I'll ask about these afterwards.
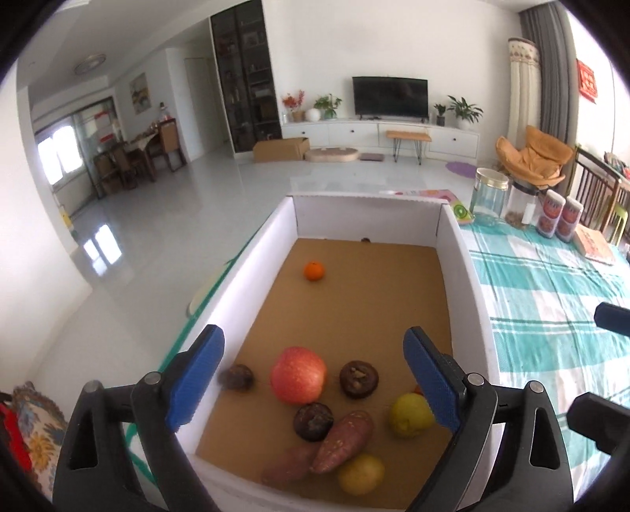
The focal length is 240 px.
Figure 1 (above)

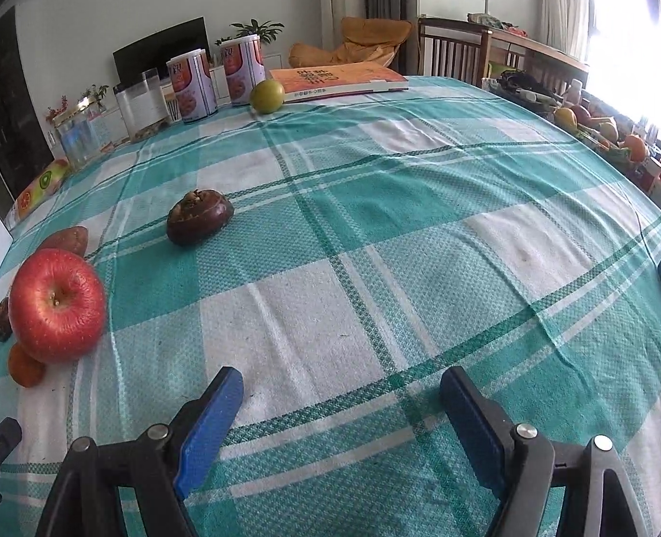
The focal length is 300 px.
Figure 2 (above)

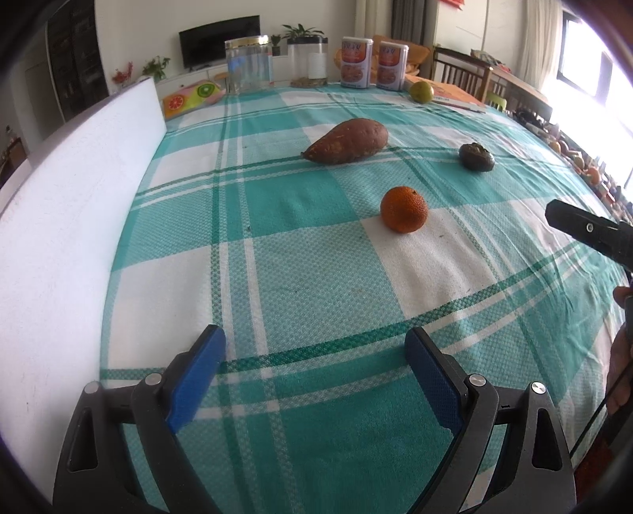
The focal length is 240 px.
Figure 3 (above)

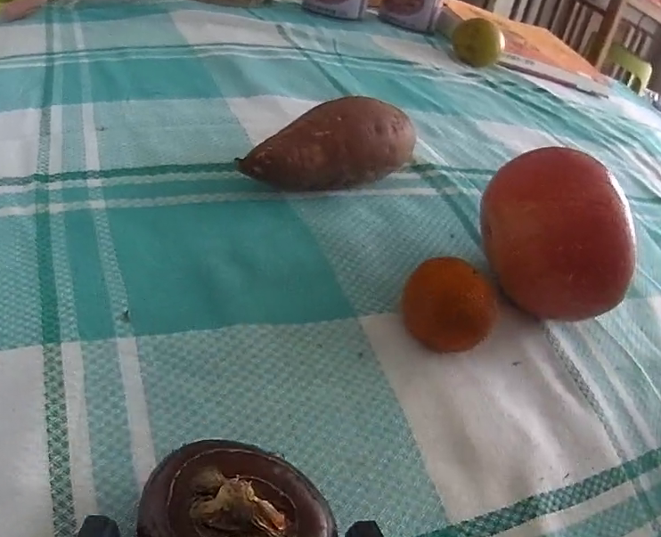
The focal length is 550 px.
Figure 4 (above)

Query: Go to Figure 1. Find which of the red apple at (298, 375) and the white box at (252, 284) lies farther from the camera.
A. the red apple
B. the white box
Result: B
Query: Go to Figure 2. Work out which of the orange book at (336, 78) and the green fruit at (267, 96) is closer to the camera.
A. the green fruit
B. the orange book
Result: A
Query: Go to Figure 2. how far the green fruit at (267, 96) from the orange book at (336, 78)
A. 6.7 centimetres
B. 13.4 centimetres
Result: B
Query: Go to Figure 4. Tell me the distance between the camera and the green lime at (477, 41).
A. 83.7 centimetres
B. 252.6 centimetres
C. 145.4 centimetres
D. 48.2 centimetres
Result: D
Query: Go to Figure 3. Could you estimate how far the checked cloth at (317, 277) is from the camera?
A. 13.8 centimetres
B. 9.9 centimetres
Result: A
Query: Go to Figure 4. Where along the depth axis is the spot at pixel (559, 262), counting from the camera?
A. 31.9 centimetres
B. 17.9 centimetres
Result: B
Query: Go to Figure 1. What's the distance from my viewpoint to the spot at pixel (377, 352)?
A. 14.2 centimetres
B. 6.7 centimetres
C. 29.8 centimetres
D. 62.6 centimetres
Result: C
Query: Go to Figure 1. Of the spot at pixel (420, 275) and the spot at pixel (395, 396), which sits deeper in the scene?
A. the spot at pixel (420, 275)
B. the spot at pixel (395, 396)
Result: A
